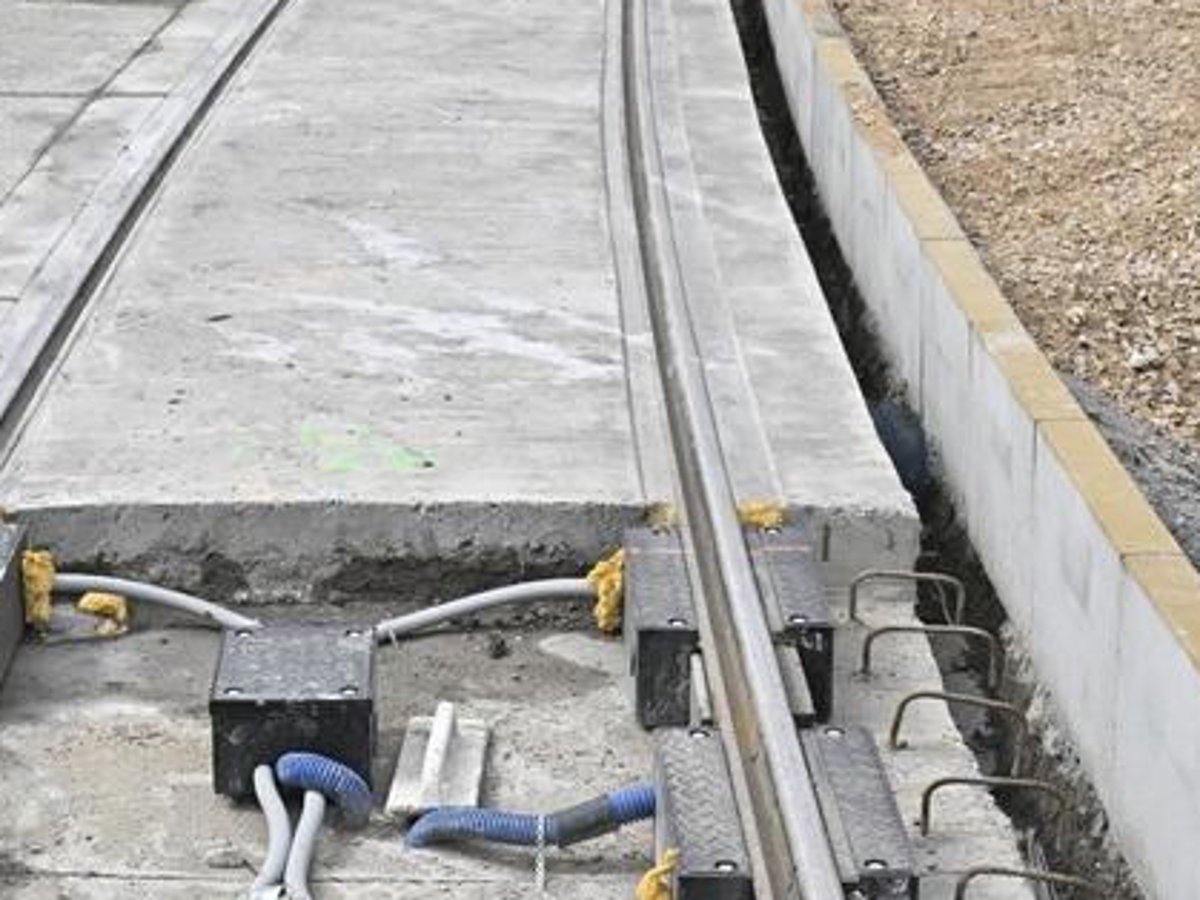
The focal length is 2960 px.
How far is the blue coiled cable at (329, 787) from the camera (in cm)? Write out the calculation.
Endpoints: (273, 766), (373, 802)
True size ≈ 20.1 cm
Size in pixels = √((373 − 273)² + (802 − 766)²) = 106 px
Distance = focal length × true size ÷ size in pixels = 2960 × 20.1 ÷ 106 = 561.3 cm
